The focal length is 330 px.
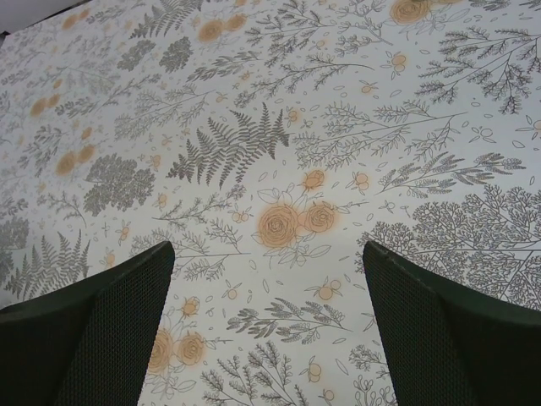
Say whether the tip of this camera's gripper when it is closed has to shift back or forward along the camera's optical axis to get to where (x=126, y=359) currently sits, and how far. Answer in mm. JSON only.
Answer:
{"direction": "back", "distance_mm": 49}

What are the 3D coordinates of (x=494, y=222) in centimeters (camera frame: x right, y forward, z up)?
(16.8, 24.7, -1.2)

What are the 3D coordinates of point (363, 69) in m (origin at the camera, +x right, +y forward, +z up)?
(0.095, 0.339, 0.140)

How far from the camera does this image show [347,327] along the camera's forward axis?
0.861 feet

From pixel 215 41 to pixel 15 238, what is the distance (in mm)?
402

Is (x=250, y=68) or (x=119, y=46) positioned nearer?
(x=250, y=68)

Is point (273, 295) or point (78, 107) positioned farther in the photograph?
point (78, 107)

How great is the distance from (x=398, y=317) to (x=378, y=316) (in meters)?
0.022

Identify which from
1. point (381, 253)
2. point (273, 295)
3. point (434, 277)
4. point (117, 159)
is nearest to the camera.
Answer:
point (434, 277)

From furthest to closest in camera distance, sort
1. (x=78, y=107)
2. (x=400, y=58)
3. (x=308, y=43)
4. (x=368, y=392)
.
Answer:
1. (x=78, y=107)
2. (x=308, y=43)
3. (x=400, y=58)
4. (x=368, y=392)

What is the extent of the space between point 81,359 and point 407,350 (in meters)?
0.090

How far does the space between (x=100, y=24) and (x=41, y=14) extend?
251 mm

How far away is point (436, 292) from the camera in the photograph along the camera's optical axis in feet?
0.287

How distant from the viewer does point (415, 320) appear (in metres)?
0.095

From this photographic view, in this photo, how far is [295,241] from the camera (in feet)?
0.999

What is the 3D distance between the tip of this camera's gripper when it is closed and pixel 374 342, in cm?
15.5

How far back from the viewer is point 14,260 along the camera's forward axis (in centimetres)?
46.0

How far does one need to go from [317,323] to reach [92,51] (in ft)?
1.938

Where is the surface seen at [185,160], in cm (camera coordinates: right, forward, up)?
(-10.1, 39.5, 5.5)

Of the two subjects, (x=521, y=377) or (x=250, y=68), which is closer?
(x=521, y=377)

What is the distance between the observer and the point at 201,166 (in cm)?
38.1

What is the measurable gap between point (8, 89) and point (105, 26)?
25.7 cm

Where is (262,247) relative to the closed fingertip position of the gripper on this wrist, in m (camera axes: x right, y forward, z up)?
(-0.007, 0.167, -0.019)

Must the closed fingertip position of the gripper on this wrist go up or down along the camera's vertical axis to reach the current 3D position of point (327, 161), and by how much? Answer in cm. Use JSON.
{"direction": "up", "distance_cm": 6.3}

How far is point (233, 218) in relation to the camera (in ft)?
1.114

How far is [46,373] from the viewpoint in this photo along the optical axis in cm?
6.6

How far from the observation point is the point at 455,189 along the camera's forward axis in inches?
10.45
